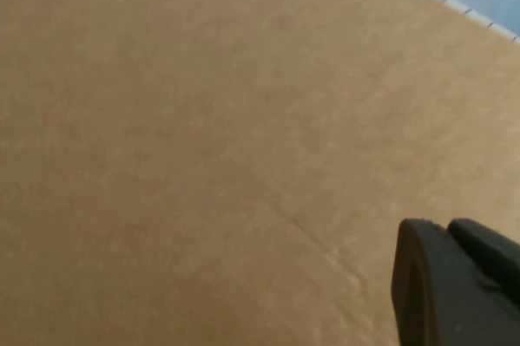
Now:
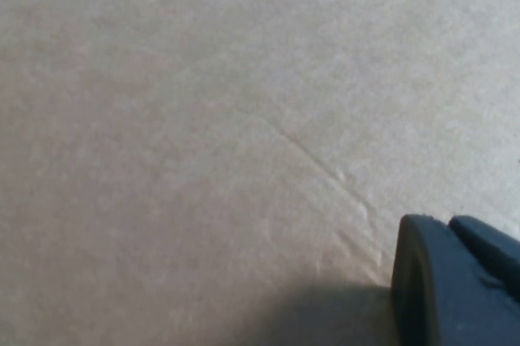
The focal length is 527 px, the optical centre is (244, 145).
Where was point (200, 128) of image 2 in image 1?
[213, 216]
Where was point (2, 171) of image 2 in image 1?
[50, 262]
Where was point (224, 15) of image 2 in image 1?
[230, 117]
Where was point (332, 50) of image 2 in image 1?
[324, 141]
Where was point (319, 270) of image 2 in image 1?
[318, 336]
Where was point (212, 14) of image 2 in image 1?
[220, 117]
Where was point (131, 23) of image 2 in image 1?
[153, 130]
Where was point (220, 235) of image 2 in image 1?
[232, 308]
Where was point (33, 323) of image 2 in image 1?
out of view
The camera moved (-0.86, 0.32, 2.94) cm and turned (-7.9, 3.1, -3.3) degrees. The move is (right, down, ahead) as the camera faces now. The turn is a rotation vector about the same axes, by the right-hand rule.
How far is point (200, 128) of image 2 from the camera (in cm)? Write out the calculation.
In image 1: (213, 216)
Lens distortion: small
With the camera's turn undone = (213, 216) rotated by (7.9, -3.1, 3.3) degrees = (183, 140)
Parallax in x = 183 − 200 = -17 px
Pixels from centre = 183 − 244 = -61 px
Depth = (focal length × move right − pixels from centre × move ahead) / parallax = (527 × (-0.86) − (-61) × 2.94) / (-17) = (-453.22 − (-179.34)) / (-17) = -273.88 / (-17) = 16.1 cm
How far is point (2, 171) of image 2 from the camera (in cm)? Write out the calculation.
In image 1: (50, 262)
Lens distortion: small
With the camera's turn undone = (50, 262) rotated by (7.9, -3.1, 3.3) degrees = (17, 177)
Parallax in x = 17 − 2 = 15 px
Pixels from centre = 17 − 244 = -227 px
Depth = (focal length × move right − pixels from centre × move ahead) / parallax = (527 × (-0.86) − (-227) × 2.94) / 15 = (-453.22 − (-667.38)) / 15 = 214.16 / 15 = 14.3 cm
